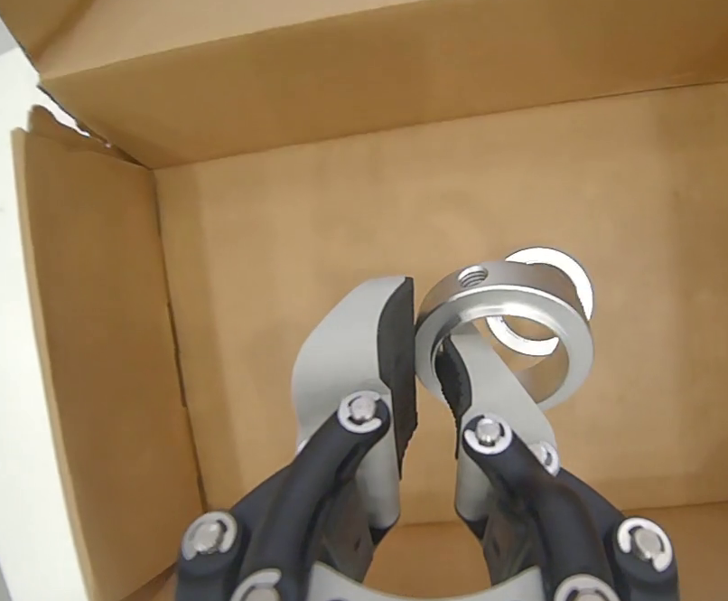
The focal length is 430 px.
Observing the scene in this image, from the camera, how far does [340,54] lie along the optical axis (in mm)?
177

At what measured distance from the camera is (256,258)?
0.769 feet

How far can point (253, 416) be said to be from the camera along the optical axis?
23.6 centimetres

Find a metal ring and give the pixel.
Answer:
(521, 294)

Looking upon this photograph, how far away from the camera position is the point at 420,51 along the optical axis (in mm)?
174

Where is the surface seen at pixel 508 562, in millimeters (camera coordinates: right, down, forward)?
(27, 50, 76)

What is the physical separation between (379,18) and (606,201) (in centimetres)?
12.7

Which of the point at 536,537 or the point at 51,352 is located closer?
the point at 536,537

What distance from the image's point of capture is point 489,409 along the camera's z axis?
92 mm

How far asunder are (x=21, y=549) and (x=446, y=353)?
32.3 cm

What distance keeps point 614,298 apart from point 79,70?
0.249 m

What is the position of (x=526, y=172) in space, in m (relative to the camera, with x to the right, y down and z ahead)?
(0.078, -0.062, 0.202)

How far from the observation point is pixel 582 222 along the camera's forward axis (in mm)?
195

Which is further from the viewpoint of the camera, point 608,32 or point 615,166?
point 615,166

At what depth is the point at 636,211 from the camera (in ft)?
0.619

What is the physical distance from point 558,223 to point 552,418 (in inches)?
3.74

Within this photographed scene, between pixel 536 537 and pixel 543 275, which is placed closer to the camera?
pixel 536 537

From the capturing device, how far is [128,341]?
218 millimetres
